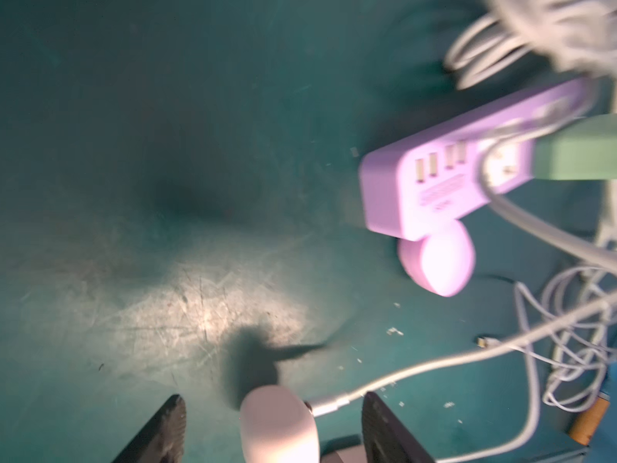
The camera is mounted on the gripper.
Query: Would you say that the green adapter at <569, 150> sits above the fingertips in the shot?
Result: Yep.
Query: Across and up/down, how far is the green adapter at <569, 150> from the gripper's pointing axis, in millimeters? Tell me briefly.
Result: Move the gripper 170mm right and 70mm up.
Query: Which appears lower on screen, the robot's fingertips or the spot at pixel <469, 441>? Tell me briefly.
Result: In the shot, the spot at pixel <469, 441> appears lower than the robot's fingertips.
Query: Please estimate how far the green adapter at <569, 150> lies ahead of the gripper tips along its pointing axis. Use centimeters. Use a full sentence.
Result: Counting only the direction the gripper points, the green adapter at <569, 150> is ahead of the jaw tips by 9.5cm.
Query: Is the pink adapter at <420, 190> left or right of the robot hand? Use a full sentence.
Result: Measured against the claw, the pink adapter at <420, 190> lies right.
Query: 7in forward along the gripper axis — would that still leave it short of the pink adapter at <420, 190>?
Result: Nope.
